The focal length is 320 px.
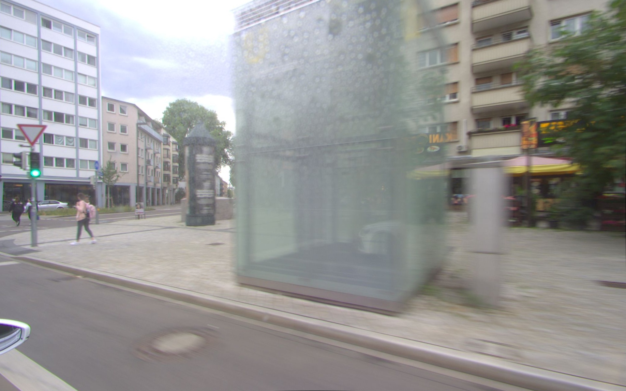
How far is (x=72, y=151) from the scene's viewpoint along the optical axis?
141 feet

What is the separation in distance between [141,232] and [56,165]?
38.1 m

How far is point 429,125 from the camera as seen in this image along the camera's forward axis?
5.17m

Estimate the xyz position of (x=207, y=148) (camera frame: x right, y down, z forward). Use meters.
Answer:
(-5.51, -2.67, 16.62)

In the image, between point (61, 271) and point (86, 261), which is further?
point (86, 261)

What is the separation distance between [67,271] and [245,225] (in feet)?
15.9

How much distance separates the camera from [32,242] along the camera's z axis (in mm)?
11390

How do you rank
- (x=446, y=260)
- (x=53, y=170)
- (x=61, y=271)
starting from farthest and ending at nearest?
(x=53, y=170) > (x=61, y=271) > (x=446, y=260)

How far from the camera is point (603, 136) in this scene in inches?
377

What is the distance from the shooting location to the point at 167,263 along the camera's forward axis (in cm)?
739

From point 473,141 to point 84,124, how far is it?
160ft

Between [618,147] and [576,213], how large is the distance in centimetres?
380

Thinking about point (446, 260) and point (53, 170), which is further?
point (53, 170)

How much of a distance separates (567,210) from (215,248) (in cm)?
1306

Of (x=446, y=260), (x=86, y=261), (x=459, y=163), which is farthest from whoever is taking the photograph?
(x=459, y=163)

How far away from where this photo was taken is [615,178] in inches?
417

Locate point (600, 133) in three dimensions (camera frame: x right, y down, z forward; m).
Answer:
(8.51, -1.94, 9.50)

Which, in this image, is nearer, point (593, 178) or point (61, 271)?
point (61, 271)

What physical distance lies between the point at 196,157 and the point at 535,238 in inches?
587

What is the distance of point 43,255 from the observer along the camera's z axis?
848 centimetres

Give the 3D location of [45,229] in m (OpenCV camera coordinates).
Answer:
(-13.64, 1.39, 16.26)

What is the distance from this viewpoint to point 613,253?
8028 millimetres

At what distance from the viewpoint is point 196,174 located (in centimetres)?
1641
